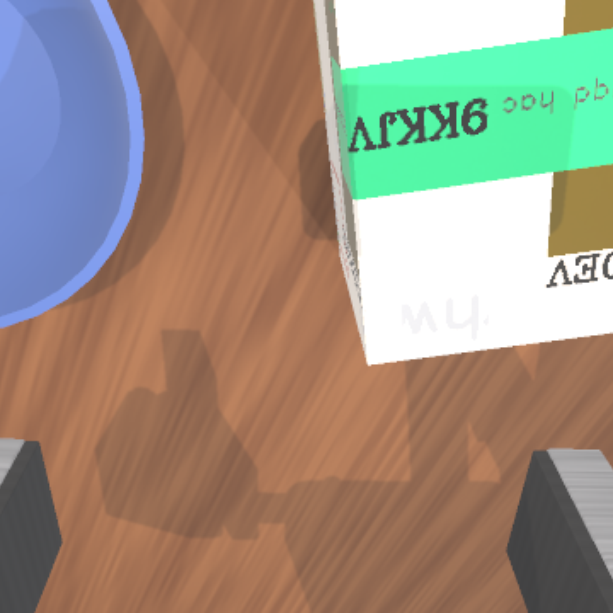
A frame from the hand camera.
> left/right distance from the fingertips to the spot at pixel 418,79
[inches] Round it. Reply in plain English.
I need to move sideways to line up with the spot at pixel 418,79, and the move is 1 inch right.
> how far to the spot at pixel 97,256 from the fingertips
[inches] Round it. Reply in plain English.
Measured at the fingertips, my distance to the spot at pixel 97,256 is 3 inches.
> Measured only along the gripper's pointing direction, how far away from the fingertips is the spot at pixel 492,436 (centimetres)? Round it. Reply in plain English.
Along where the gripper points, the separation between its tips and the spot at pixel 492,436 is 10 centimetres.
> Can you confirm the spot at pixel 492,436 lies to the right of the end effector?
Yes.
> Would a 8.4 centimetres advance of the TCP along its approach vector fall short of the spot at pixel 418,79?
No.
